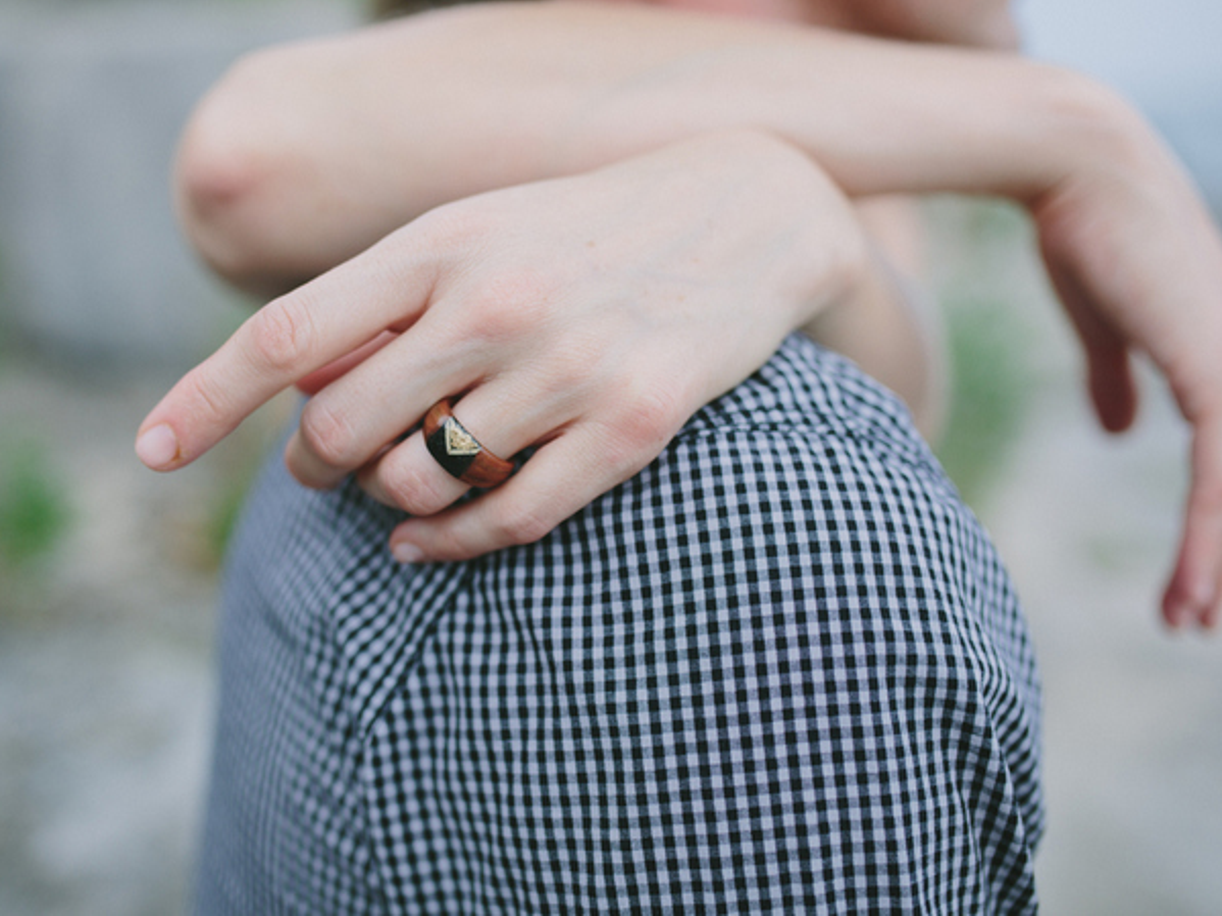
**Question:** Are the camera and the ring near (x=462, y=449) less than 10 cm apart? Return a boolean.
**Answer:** False

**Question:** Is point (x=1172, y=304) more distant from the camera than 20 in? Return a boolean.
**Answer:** False

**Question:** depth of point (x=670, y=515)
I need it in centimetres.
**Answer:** Approximately 22.2 cm.

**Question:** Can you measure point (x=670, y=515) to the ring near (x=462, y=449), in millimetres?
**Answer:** Approximately 45 mm.

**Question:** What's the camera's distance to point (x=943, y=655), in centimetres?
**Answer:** Approximately 20.8 cm.

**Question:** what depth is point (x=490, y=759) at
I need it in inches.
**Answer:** Approximately 8.8 in.

